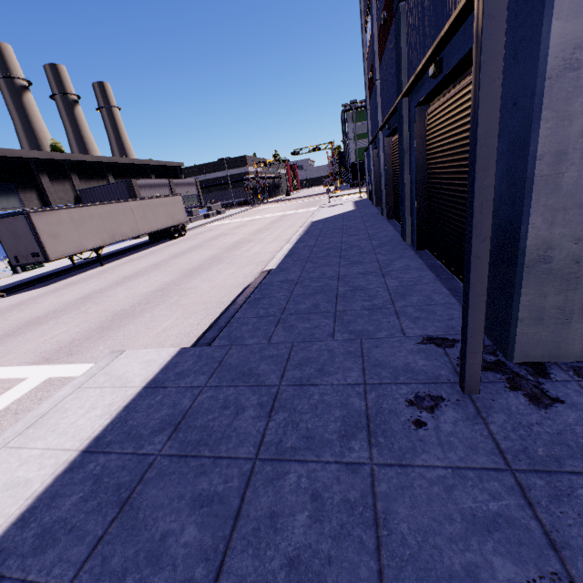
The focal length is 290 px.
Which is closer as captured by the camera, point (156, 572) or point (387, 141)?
point (156, 572)

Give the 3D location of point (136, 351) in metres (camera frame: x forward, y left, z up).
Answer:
(6.25, 3.33, -1.28)

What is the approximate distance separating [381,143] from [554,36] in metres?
16.0

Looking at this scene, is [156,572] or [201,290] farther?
[201,290]

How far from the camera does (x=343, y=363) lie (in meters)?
4.66

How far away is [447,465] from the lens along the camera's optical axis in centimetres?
284

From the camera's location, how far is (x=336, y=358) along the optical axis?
4809 millimetres

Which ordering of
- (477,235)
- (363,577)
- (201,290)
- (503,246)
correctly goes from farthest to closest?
(201,290)
(503,246)
(477,235)
(363,577)

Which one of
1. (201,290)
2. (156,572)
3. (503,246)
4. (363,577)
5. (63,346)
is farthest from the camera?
(201,290)

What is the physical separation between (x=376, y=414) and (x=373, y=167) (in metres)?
25.2

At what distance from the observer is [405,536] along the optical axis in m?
2.35

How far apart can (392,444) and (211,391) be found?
270cm

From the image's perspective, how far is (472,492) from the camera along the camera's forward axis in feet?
8.44

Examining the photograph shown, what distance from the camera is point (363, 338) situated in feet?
17.3

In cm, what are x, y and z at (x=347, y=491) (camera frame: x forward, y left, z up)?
(275, -53, -189)

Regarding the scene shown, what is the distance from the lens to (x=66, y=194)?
35.3 meters

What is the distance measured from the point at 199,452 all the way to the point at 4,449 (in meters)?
2.96

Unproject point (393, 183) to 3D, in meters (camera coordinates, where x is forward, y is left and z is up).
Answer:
(16.48, -5.80, 6.10)

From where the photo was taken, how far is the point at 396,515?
2.50 metres

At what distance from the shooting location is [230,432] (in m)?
3.68

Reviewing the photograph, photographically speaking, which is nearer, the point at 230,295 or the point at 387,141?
the point at 230,295

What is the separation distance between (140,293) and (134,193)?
2949cm

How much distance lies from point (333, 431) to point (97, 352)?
6391 millimetres
